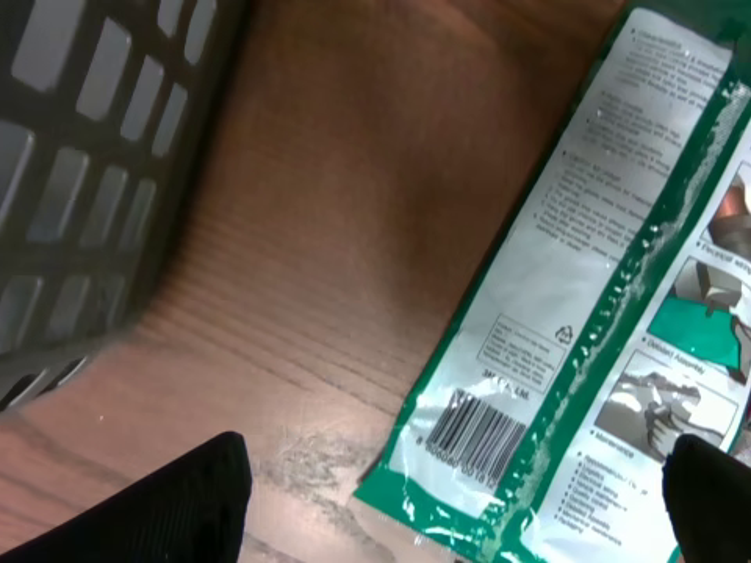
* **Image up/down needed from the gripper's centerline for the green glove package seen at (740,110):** Up.
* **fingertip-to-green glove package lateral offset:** 12.9 centimeters to the right.
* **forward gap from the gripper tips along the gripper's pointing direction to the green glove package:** 16.4 centimeters.
